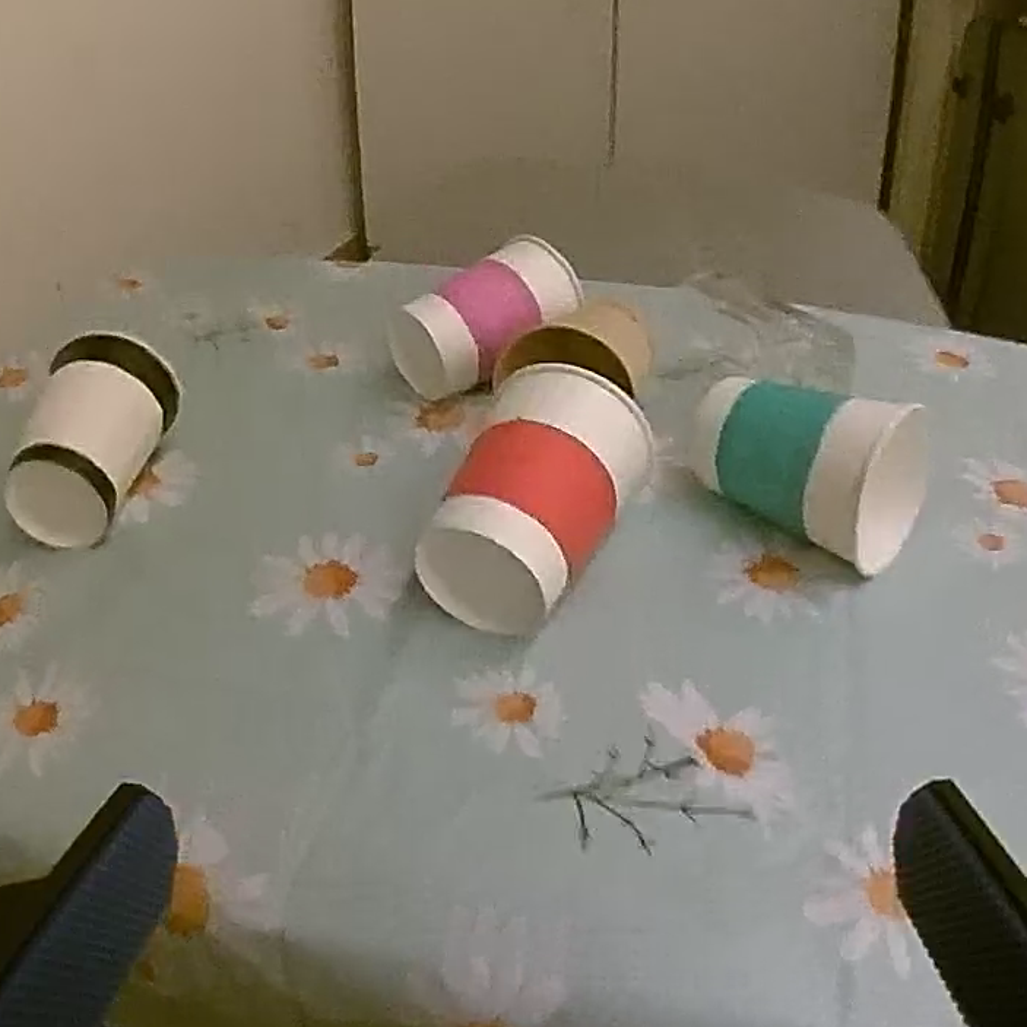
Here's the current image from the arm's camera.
The width of the red-sleeved cup near (542, 484) is 5.9 cm.
The teal cup near (834, 471) measures 6.0 cm across.
Physically, the red-sleeved cup near (542, 484) is about 11.0 cm in length.
The direct distance between the red-sleeved cup near (542, 484) and the black-banded white cup near (113, 398) works out to 21.4 cm.
